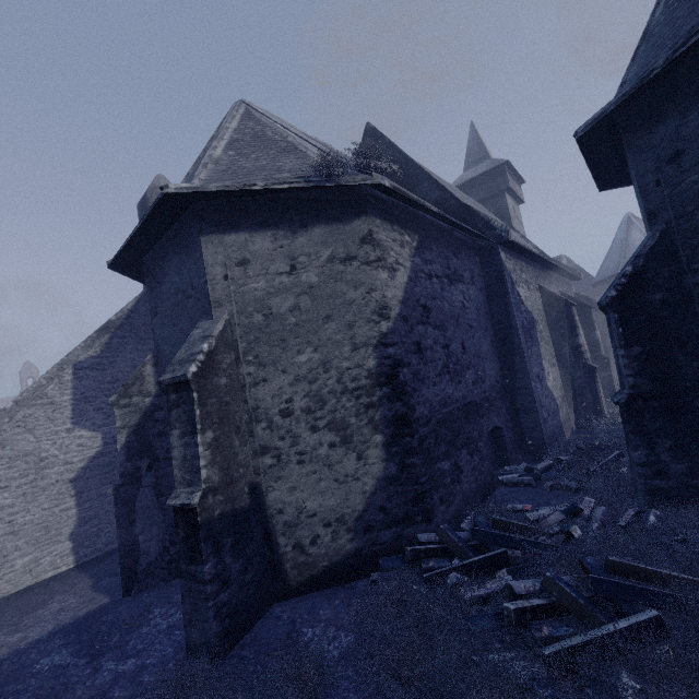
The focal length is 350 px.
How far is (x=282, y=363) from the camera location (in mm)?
6488

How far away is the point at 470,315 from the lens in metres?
9.95

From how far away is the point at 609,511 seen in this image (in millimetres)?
6086

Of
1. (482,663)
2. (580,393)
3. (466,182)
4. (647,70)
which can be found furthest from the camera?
(466,182)

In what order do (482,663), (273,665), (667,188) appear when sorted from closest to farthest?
(482,663)
(273,665)
(667,188)

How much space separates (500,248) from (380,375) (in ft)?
24.1

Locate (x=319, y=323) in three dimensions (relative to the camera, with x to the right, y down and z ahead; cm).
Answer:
(-57, -49, 666)

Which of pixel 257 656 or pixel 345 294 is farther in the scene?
pixel 345 294

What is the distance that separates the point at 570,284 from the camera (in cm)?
2044

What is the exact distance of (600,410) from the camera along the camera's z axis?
13.0 meters

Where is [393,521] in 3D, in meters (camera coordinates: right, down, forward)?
(0.81, 3.15, 6.41)

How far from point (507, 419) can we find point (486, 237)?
5650mm

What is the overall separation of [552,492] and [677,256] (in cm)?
558

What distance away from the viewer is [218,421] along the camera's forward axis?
573 centimetres

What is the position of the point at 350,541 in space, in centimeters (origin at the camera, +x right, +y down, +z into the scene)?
(1, 344, 627)

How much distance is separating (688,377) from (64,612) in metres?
12.6

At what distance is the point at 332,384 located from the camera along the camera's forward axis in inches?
258

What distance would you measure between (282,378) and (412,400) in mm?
2541

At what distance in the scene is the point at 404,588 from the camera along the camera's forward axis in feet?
17.0

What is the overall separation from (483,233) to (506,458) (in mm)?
7108

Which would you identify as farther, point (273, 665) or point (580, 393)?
point (580, 393)

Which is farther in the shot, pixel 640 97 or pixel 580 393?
pixel 580 393

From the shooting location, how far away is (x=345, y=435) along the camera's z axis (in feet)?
21.2
